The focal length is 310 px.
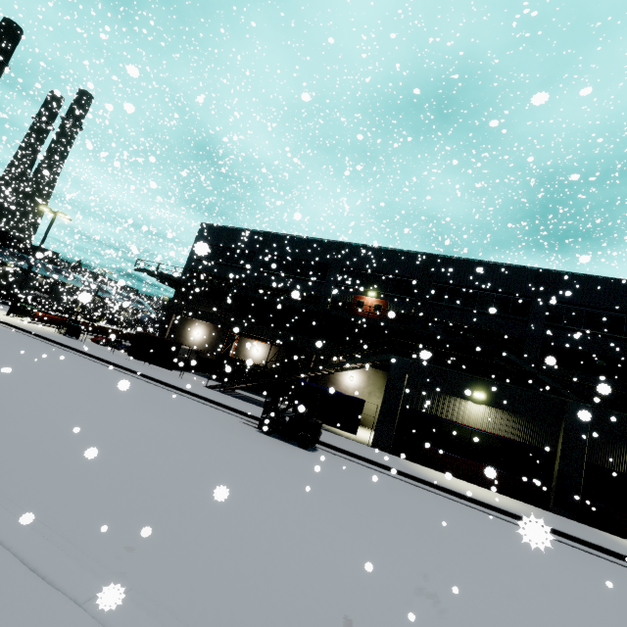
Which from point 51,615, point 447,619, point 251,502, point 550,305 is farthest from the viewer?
point 550,305

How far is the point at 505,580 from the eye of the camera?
268 inches

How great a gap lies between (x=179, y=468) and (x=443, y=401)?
1315 centimetres

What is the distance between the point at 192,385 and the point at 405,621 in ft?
55.1

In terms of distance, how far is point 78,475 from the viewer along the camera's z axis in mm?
5953

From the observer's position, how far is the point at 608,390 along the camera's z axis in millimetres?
4121

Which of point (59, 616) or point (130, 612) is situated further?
point (130, 612)

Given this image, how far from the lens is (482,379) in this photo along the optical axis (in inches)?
626

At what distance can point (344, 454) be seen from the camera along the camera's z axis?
13.7m

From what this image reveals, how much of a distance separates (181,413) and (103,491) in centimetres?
726

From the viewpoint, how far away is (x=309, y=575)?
5.02m

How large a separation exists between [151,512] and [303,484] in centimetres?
451

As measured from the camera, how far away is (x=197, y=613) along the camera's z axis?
3.73 metres

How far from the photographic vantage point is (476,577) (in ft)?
21.5

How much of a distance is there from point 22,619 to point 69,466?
159 inches

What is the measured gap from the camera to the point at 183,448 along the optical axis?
898cm

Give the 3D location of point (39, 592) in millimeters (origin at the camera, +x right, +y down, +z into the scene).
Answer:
(-2721, 2770, 3115)

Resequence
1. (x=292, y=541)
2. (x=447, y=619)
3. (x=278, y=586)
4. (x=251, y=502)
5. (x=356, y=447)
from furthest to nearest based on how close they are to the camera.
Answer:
1. (x=356, y=447)
2. (x=251, y=502)
3. (x=292, y=541)
4. (x=447, y=619)
5. (x=278, y=586)

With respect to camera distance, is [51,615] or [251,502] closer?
[51,615]

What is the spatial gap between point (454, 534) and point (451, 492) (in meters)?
4.08

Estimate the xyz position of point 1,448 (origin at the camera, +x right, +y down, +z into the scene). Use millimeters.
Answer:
(-6081, 2625, 6109)

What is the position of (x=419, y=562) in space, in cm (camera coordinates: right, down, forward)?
(219, 515, 647)

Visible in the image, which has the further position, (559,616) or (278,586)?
(559,616)
